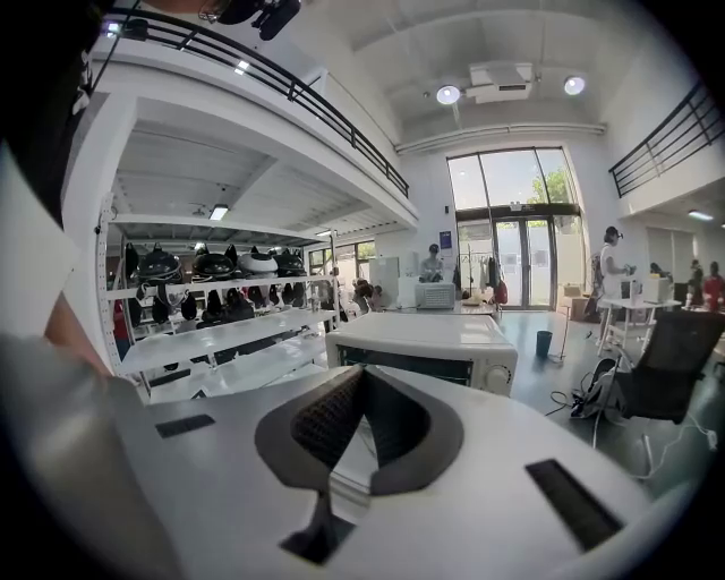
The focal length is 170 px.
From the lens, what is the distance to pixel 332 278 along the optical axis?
6.314 feet

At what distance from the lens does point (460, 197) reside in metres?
4.141

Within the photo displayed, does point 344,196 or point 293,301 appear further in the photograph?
point 344,196

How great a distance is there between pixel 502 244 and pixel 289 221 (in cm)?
562.0

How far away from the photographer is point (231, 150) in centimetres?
140.0

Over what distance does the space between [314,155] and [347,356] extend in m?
1.977

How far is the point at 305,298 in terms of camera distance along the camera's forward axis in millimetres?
2305

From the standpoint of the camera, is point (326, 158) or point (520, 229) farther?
point (520, 229)

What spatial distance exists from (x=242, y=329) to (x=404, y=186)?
5.058 metres

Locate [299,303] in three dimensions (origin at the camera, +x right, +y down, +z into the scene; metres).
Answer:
(-0.940, 0.279, 2.243)

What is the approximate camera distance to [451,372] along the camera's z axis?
1.029 ft

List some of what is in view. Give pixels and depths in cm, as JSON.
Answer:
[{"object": "oven", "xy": [426, 347], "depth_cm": 31.1}]

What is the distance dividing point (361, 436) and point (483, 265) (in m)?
4.567

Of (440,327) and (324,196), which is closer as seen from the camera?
(440,327)

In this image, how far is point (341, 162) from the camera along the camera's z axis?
1895 mm

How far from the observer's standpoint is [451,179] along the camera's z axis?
4.179 metres

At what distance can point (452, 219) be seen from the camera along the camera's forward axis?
4142 mm

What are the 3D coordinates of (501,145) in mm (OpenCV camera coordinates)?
(3656, -3770, 3174)
